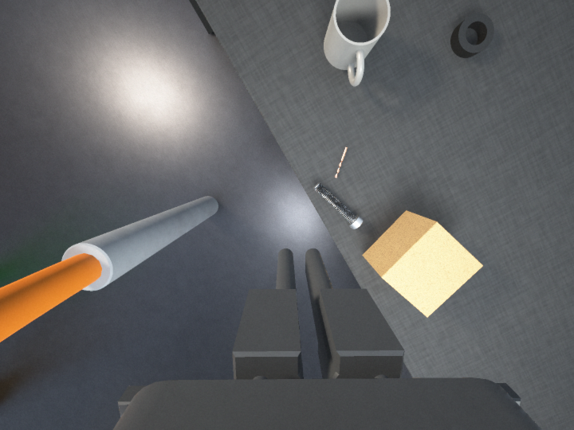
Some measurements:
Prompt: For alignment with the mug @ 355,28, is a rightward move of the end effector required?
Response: yes

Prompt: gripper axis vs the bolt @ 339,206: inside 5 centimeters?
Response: no

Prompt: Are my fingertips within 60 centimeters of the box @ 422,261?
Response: yes

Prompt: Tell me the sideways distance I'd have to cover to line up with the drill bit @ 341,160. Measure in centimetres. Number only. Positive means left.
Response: -8.6

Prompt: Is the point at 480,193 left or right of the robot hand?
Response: right

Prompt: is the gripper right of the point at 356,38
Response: no

